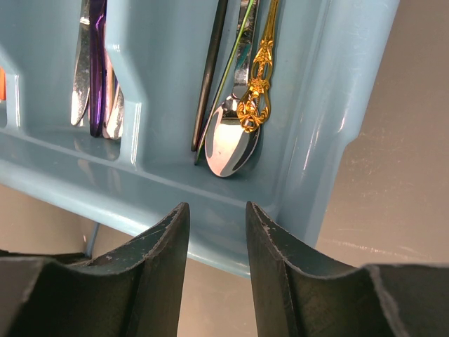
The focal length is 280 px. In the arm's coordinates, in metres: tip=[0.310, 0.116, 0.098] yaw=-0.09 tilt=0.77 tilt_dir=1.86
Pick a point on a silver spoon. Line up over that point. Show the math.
Silver spoon: pixel (226, 143)
Where the gripper would land: (246, 185)
Gap right in the picture ≈ -0.016 m
Gap up in the picture ≈ 0.031 m
Picture right, in the arm's axes = (cos(yaw), sin(yaw)) = (cos(-0.09), sin(-0.09)) = (0.996, -0.090)
Picture up, in the arm's axes = (-sin(yaw), cos(yaw)) = (0.090, 0.996)
Move = gap right × picture right + gap up × picture up = -0.016 × (0.996, -0.090) + 0.031 × (0.090, 0.996) = (-0.013, 0.032) m
New position = tip + move = (0.310, 0.116) + (-0.013, 0.032) = (0.297, 0.148) m
Length of the move = √((-0.013)² + 0.032²) = 0.035 m
Already lined up (within 0.02 m)? 0.035 ≥ 0.02, so no
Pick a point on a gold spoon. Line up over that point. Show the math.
Gold spoon: pixel (255, 90)
Where the gripper would land: (246, 185)
Gap right in the picture ≈ 0.004 m
Gap up in the picture ≈ 0.069 m
Picture right, in the arm's axes = (cos(yaw), sin(yaw)) = (cos(-0.09), sin(-0.09)) = (0.996, -0.090)
Picture up, in the arm's axes = (-sin(yaw), cos(yaw)) = (0.090, 0.996)
Move = gap right × picture right + gap up × picture up = 0.004 × (0.996, -0.090) + 0.069 × (0.090, 0.996) = (0.010, 0.068) m
New position = tip + move = (0.310, 0.116) + (0.010, 0.068) = (0.320, 0.184) m
Length of the move = √(0.010² + 0.068²) = 0.069 m
Already lined up (within 0.02 m)? 0.069 ≥ 0.02, so no
